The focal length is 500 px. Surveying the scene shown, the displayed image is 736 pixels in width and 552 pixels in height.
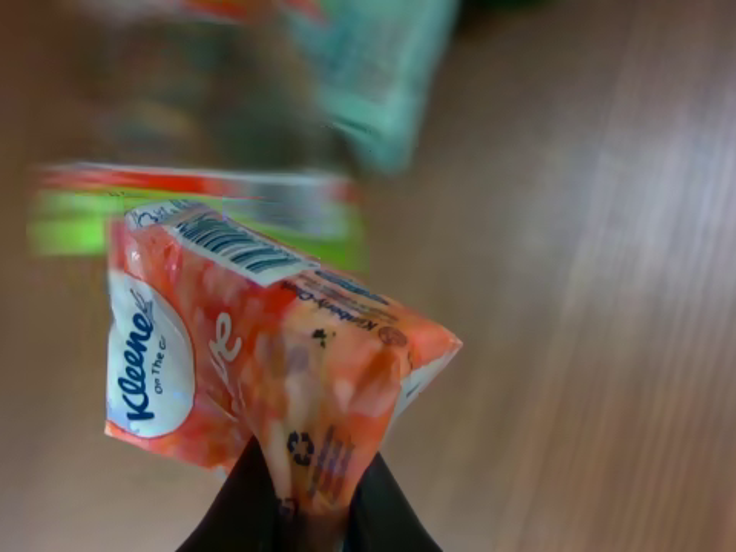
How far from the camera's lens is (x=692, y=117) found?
27.3cm

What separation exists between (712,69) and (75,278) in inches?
13.15

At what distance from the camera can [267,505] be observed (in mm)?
66

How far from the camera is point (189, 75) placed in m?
0.224

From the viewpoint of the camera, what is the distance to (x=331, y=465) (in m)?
0.068

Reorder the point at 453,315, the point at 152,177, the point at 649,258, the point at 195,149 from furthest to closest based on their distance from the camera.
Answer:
the point at 649,258, the point at 453,315, the point at 195,149, the point at 152,177

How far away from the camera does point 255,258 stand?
91mm

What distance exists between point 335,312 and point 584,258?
0.706 feet

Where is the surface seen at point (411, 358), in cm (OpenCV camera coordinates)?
(0.6, 1.2, 7.3)

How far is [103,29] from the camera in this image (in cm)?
21.7

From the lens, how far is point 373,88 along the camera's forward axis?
240 mm

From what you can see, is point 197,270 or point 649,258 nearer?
point 197,270

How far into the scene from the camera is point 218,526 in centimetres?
5.9

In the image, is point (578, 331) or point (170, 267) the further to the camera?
point (578, 331)

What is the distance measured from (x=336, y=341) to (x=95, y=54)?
21.9 centimetres

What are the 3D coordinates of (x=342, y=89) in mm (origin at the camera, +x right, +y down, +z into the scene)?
(-13, -89, 236)

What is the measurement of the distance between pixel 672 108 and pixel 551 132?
0.224 ft

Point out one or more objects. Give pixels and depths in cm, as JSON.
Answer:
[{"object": "orange Kleenex tissue pack", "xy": [252, 361], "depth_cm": 7.8}]
